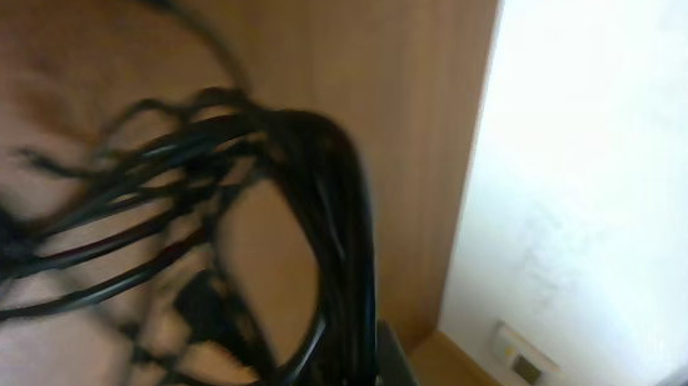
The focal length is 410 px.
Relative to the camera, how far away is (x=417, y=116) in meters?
0.46

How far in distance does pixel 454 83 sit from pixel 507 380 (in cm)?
71.8

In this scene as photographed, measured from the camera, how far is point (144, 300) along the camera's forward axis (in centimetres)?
34.1

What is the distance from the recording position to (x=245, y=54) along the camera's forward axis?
28.5 cm

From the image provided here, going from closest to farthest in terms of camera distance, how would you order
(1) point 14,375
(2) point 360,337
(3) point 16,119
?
1. (2) point 360,337
2. (3) point 16,119
3. (1) point 14,375

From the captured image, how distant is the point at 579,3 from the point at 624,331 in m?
0.44

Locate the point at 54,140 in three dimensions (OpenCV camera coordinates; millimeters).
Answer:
(-163, -30, 238)

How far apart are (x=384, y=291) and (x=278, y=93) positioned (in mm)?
435

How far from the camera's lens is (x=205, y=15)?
0.834 ft

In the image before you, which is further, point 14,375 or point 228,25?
point 14,375

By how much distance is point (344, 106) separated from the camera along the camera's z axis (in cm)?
37.6

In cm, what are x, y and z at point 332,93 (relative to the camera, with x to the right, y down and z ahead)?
(-1.0, -8.7, 35.7)

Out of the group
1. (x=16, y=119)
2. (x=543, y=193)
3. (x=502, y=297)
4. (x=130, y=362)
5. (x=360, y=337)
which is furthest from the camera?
(x=502, y=297)

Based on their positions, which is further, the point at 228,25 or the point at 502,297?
the point at 502,297

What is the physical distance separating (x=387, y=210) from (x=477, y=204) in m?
0.20

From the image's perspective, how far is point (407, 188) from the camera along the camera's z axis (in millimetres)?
531

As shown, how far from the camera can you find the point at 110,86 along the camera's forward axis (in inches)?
9.52

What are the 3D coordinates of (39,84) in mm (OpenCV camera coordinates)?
(-158, -57, 219)

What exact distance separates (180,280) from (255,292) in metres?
0.10

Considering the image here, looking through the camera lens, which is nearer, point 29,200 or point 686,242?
point 29,200

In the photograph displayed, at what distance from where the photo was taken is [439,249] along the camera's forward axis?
727mm

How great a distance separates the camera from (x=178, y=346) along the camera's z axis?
40.0 cm

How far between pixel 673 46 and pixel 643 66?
28 millimetres
